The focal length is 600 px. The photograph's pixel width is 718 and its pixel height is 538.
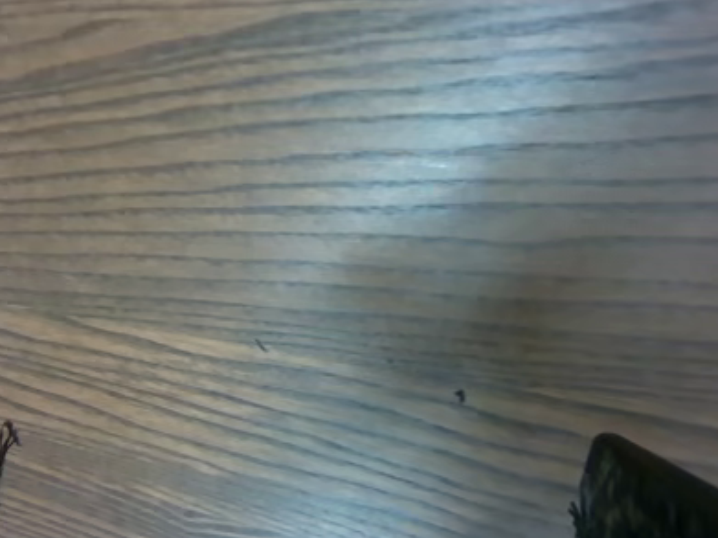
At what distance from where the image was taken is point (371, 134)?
199 millimetres

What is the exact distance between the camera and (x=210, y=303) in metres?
0.22

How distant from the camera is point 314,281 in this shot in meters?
0.21

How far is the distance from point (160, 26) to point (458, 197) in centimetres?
12.6

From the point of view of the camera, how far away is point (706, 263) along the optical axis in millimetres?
183

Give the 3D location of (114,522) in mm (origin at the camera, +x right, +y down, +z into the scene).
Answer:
(-105, 108, 249)

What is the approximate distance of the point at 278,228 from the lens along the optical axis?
0.21m

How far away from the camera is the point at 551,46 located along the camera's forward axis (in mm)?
183

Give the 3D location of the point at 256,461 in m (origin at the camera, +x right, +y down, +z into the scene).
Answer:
(-0.040, 0.074, 0.228)

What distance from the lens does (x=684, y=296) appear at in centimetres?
18.6

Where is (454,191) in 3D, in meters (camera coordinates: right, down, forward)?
(0.030, -0.025, 0.196)

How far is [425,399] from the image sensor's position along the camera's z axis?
209 mm

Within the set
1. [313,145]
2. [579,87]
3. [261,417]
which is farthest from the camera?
[261,417]

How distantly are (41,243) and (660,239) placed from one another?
0.748ft

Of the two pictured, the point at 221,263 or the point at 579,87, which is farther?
the point at 221,263

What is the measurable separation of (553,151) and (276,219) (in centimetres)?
9.4

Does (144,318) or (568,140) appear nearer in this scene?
(568,140)

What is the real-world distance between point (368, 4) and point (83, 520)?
0.24 m

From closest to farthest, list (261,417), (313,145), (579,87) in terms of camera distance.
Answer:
(579,87) → (313,145) → (261,417)

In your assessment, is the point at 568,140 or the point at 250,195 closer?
the point at 568,140

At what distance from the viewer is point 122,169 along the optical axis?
22.3 centimetres

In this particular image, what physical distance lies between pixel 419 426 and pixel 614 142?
11.0 cm
